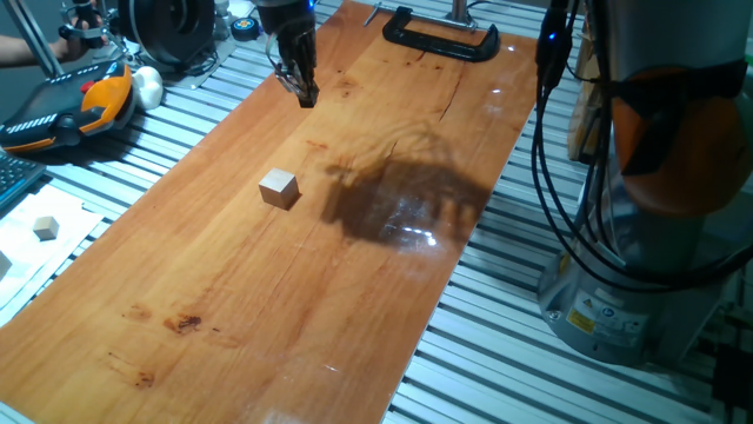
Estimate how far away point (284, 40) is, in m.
0.741
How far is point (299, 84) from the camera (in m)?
0.779
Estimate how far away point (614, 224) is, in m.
0.673
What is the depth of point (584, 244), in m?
0.700
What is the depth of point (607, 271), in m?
0.675
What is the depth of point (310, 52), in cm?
80.0
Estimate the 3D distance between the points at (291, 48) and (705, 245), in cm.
58.7
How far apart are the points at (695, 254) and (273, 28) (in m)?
0.608
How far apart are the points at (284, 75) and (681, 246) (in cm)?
55.5
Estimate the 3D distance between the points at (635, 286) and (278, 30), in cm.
56.7
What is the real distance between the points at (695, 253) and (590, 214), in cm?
12.7
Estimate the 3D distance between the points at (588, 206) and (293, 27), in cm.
45.9
